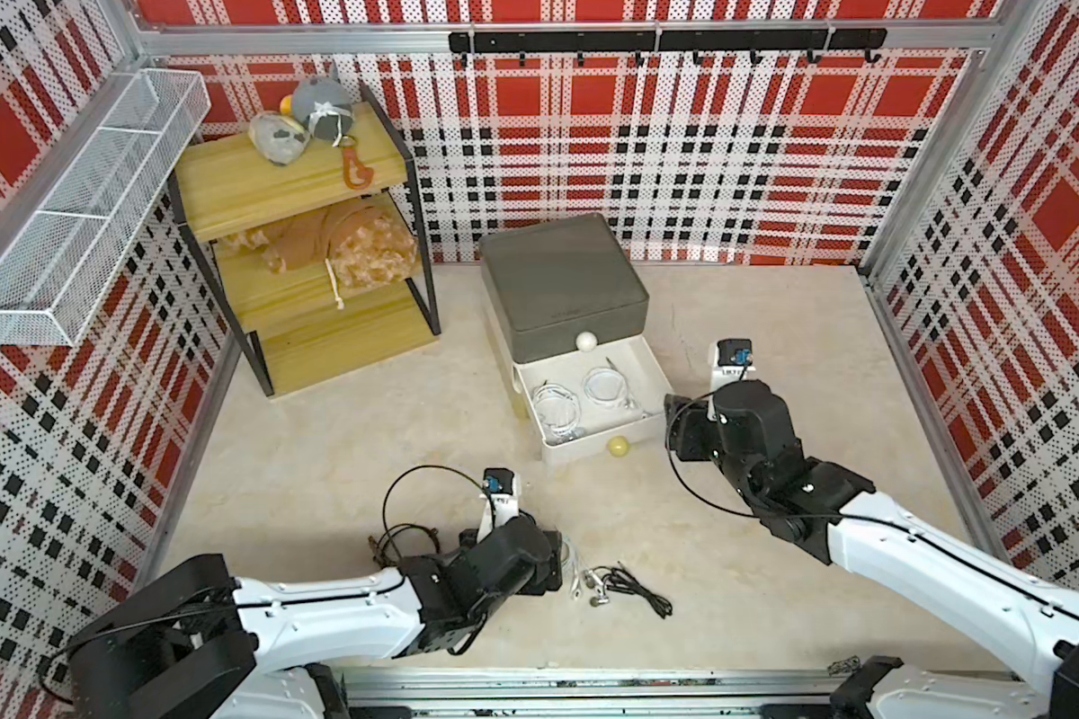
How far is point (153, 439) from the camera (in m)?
0.97
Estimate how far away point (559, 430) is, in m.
0.92
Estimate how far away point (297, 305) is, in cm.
95.6
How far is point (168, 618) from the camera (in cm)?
45.1
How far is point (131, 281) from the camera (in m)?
0.92
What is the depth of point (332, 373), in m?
1.08
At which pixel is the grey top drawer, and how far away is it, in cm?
(558, 284), 92.3 cm
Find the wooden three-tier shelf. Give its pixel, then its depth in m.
(319, 252), 0.923 m
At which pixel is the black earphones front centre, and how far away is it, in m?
(616, 580), 0.869 m
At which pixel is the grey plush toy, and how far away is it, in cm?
(324, 104), 87.6 cm
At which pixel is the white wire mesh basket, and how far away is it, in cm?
(46, 291), 69.4 cm
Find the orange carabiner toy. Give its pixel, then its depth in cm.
(357, 175), 87.1 cm
